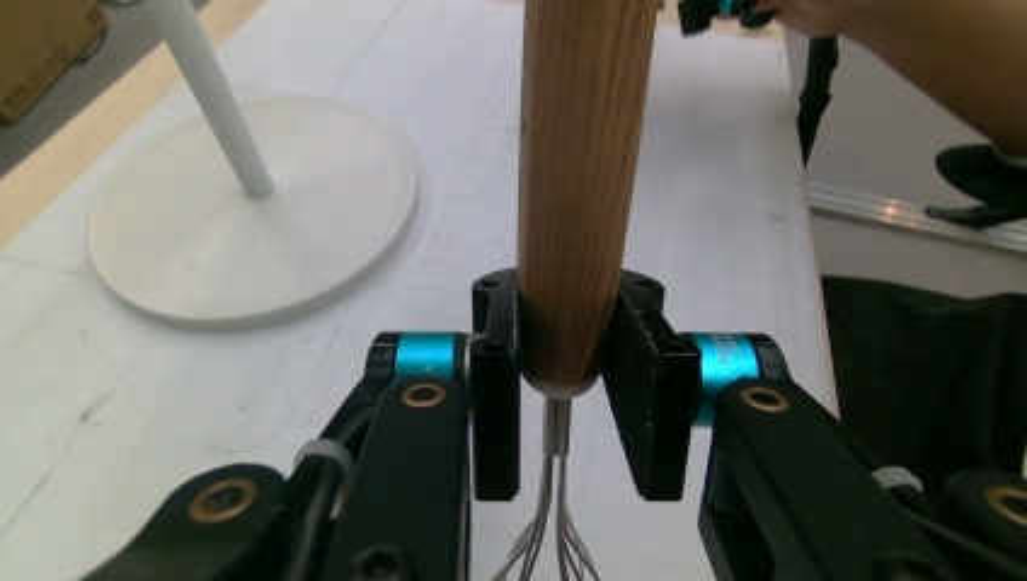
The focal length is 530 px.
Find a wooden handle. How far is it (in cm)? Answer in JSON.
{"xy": [587, 35], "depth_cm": 7.2}
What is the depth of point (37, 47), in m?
1.450
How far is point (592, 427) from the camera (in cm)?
26.6
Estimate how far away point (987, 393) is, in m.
0.327
